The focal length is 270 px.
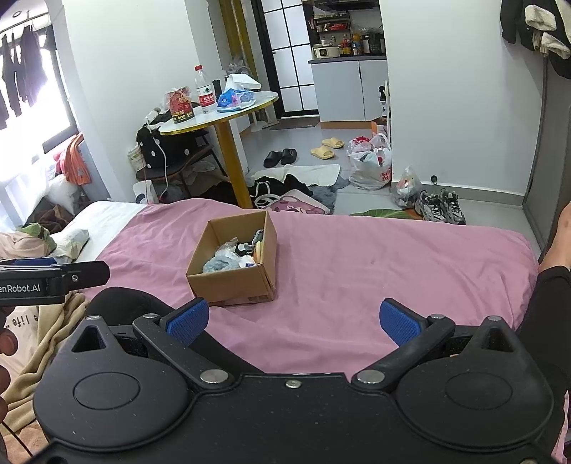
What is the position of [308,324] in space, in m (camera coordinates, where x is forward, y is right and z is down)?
(0.441, 0.026, 0.152)

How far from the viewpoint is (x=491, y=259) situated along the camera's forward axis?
1.454 ft

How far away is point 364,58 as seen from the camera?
6.447ft

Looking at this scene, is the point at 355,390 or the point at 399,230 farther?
the point at 399,230

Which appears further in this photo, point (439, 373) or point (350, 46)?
point (350, 46)

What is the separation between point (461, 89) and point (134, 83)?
6.225 ft

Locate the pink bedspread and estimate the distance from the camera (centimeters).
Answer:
[374,260], 53.5 centimeters

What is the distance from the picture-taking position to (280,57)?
262.1 cm

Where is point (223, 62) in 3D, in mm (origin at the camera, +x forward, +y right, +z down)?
(2534, -815, -2016)

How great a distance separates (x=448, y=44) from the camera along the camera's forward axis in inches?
34.05

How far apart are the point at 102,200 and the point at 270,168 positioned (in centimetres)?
147.1

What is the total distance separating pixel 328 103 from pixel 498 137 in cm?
174.4

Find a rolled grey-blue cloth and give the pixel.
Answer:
(218,264)

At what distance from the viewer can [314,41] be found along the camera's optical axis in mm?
2341

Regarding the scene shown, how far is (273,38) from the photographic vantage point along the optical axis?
97.46 inches

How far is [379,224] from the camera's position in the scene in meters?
0.62

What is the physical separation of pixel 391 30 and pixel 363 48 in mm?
1453

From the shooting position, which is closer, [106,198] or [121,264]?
[121,264]

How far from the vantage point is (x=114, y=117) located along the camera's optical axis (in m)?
1.24

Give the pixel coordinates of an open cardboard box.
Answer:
(232,282)
